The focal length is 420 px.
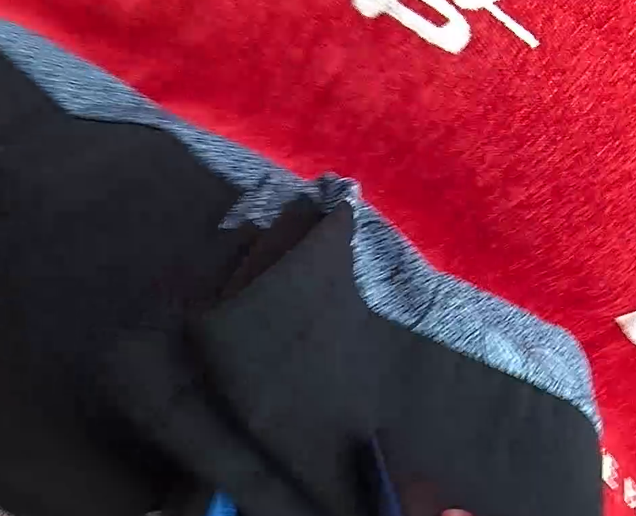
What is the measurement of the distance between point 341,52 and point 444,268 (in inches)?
6.56

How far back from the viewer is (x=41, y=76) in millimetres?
206

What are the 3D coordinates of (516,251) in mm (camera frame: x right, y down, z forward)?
(141, -9, 276)

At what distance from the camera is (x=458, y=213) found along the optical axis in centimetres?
27.9

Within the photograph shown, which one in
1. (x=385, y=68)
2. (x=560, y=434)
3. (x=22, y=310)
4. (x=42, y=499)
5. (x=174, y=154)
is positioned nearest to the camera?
(x=42, y=499)

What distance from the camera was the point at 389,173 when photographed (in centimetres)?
28.2

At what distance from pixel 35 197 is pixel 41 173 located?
0.54 inches

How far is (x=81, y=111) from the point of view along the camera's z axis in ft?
0.66

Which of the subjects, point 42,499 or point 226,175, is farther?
point 226,175

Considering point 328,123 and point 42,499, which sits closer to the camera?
point 42,499

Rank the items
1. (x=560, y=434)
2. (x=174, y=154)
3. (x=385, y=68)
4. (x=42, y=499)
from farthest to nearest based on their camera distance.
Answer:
(x=385, y=68) > (x=174, y=154) > (x=560, y=434) > (x=42, y=499)

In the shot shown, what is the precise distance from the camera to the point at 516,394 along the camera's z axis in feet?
0.56

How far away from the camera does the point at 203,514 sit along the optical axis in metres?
0.07

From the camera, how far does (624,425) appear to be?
0.941ft

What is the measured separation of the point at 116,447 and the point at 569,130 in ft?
0.94

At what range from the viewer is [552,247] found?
26.2 cm

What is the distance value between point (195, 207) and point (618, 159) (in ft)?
0.84

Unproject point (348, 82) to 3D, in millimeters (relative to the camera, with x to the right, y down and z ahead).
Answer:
(20, -115, 255)

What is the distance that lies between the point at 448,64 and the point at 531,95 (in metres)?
0.05

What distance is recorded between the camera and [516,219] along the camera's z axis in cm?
26.3

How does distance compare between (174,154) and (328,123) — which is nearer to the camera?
(174,154)

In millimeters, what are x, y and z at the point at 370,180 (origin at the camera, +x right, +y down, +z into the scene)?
(37, -56, 290)

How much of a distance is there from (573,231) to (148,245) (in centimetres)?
26.0
